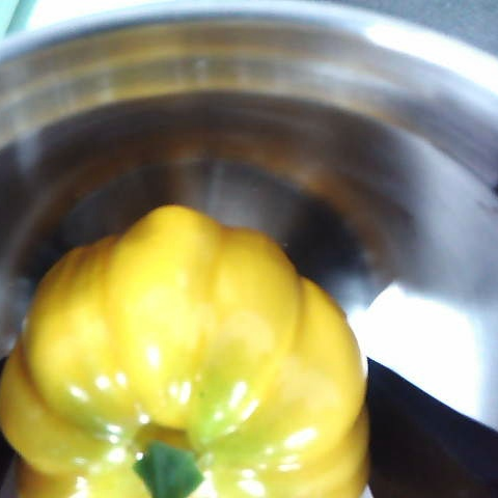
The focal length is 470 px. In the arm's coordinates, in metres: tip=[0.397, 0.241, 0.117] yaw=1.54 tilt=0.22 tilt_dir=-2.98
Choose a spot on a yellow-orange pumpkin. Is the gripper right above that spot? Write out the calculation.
Yellow-orange pumpkin: pixel (175, 312)
Spot straight below the gripper: (187, 359)
Gap right in the picture ≈ -0.001 m
Gap up in the picture ≈ 0.027 m
Picture right, in the arm's axes = (cos(yaw), sin(yaw)) = (cos(1.54), sin(1.54)) = (0.031, 1.000)
Picture up, in the arm's axes = (-sin(yaw), cos(yaw)) = (-1.000, 0.031)
Move = gap right × picture right + gap up × picture up = -0.001 × (0.031, 1.000) + 0.027 × (-1.000, 0.031) = (-0.027, 0.000) m
Target = tip + move = (0.397, 0.241) + (-0.027, 0.000) = (0.370, 0.241) m
Distance to move = √((-0.027)² + 0.000²) = 0.027 m
Lined up (within 0.02 m)? 0.027 ≥ 0.02, so no
